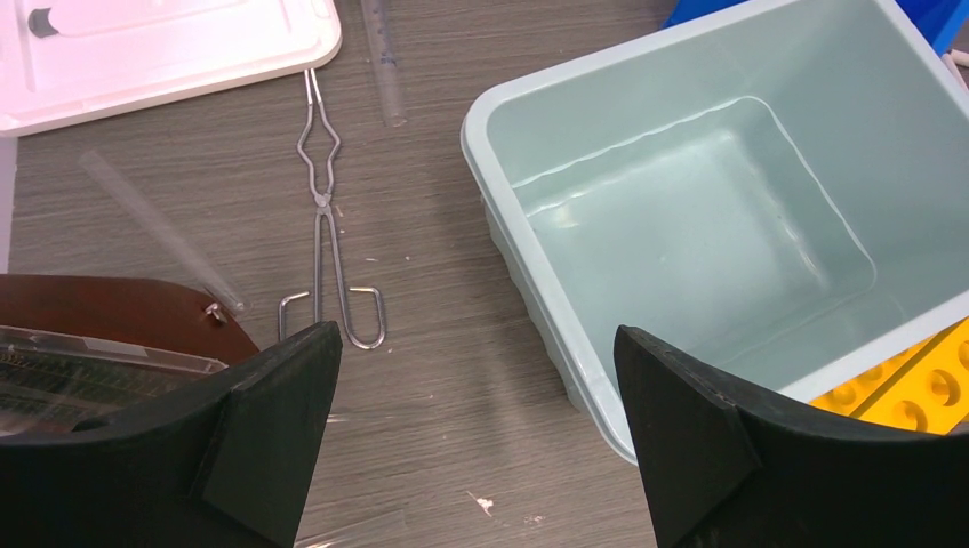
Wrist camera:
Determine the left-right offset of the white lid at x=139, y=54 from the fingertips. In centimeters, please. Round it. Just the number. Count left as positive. +29
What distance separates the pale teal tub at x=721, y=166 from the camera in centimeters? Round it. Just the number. 43
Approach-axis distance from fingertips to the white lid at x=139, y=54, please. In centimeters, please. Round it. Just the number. 33
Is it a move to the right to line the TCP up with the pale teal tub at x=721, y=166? yes
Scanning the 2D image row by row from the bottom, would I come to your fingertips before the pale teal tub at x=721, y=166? yes
